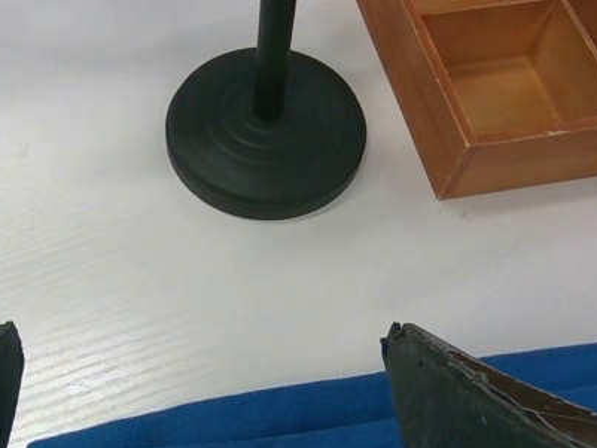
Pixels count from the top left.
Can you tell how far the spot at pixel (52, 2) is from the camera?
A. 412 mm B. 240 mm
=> A. 412 mm
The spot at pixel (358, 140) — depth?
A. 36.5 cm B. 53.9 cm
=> A. 36.5 cm
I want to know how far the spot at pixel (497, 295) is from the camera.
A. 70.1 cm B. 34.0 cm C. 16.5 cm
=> B. 34.0 cm
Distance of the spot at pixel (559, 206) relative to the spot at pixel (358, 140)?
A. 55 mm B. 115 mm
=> B. 115 mm
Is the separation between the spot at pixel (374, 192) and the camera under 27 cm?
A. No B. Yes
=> A. No
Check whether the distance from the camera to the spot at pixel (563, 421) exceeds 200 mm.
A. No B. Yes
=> A. No
